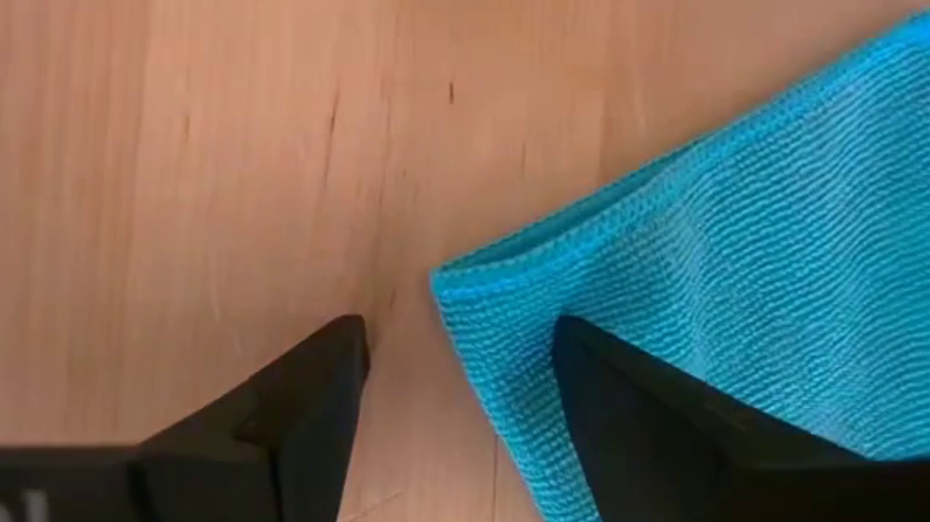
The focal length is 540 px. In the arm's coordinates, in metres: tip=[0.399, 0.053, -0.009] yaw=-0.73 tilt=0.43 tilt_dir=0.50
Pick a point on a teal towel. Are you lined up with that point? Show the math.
Teal towel: at (745, 273)
Spot straight below the gripper: (464, 345)
Gap right in the image ~ 0.060 m
Gap up in the image ~ 0.014 m
Image right, in the arm's axes = (cos(yaw), sin(yaw)) = (cos(-0.73), sin(-0.73)) = (0.745, -0.667)
Image up, in the arm's axes = (-sin(yaw), cos(yaw)) = (0.667, 0.745)
Move = gap right * image right + gap up * image up = 0.060 * (0.745, -0.667) + 0.014 * (0.667, 0.745) = (0.054, -0.030) m
Target = tip + move = (0.399, 0.053) + (0.054, -0.030) = (0.453, 0.023) m
Length of the move = sqrt(0.054**2 + (-0.030)**2) = 0.062 m
Lined up (within 0.02 m)? 0.062 >= 0.02, so no
